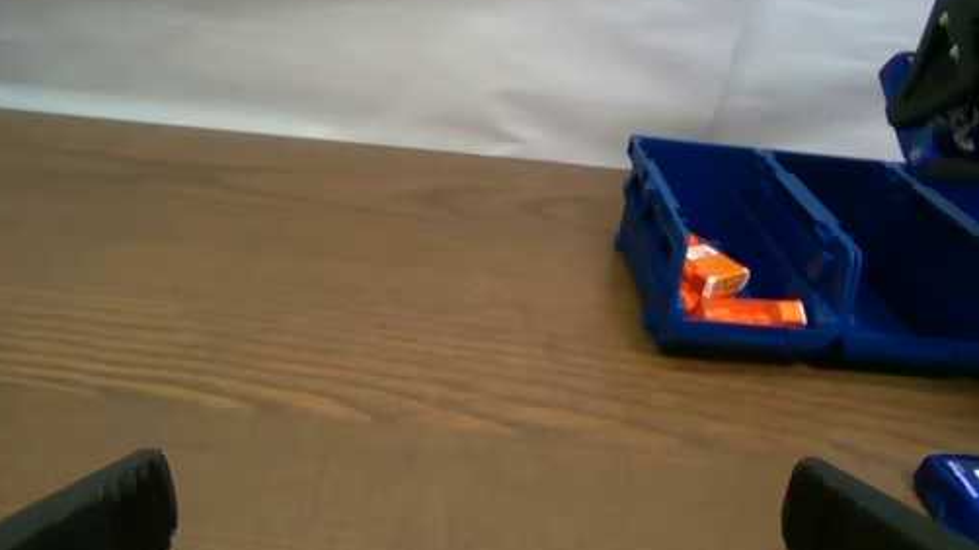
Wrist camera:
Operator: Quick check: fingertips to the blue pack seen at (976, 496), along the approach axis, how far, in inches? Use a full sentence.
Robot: Ignoring sideways offset, the blue pack seen at (976, 496) is ahead of the fingertips along the tool axis by 5.8 inches.
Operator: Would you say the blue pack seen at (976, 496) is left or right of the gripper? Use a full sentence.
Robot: With the gripper as reference, the blue pack seen at (976, 496) sits to the right.
